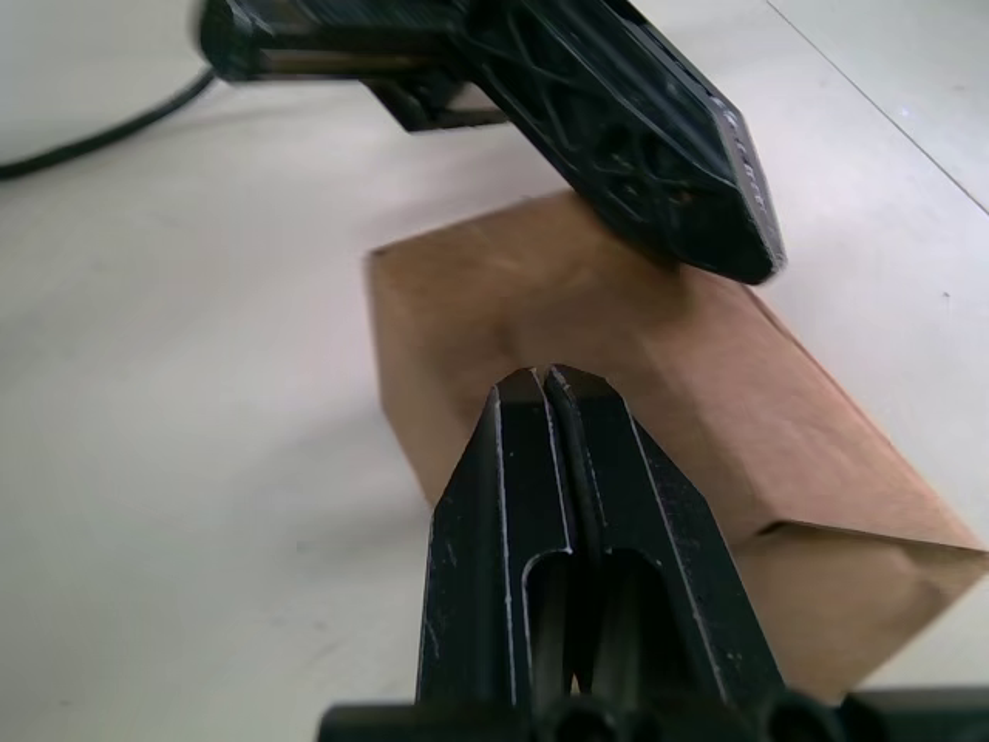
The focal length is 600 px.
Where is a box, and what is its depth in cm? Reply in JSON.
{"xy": [850, 552], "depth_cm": 9.1}
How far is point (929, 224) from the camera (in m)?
0.239
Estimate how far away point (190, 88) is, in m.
0.212
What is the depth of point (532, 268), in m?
0.118
